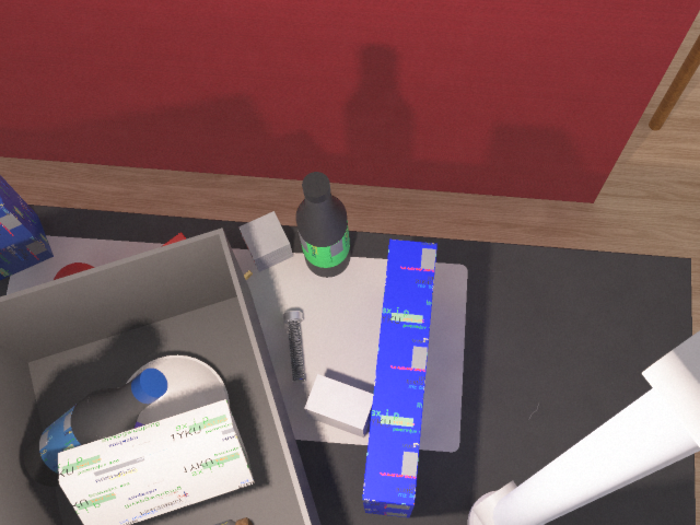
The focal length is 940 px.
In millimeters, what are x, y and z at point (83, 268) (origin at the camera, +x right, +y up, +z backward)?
(-333, -8, -1179)

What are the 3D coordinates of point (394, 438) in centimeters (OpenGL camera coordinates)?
(4.6, -18.1, -97.0)

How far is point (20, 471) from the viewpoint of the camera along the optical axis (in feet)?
3.409

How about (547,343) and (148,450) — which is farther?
(547,343)

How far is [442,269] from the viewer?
1220 mm

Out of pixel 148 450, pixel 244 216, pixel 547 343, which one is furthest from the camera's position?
pixel 244 216

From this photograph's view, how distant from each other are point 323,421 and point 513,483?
252mm

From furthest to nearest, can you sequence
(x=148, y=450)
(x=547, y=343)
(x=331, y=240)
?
(x=547, y=343), (x=331, y=240), (x=148, y=450)

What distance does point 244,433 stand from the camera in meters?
1.157

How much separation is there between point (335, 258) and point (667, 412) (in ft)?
2.284

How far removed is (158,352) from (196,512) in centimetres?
20.5

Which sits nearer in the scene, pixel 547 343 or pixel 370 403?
pixel 370 403

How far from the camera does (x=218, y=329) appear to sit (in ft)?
3.939

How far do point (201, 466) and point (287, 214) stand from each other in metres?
1.083

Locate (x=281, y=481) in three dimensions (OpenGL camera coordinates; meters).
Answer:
(-0.082, -0.264, -1.136)

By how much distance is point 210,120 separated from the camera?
1.777m

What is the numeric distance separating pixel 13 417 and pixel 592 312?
710 millimetres

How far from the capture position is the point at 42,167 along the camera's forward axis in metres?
2.031

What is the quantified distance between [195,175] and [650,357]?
1137mm

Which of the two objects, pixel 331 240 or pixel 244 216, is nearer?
pixel 331 240

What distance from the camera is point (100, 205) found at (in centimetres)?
199.8

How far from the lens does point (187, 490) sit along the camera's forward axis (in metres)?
0.953

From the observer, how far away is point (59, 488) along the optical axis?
1.142m
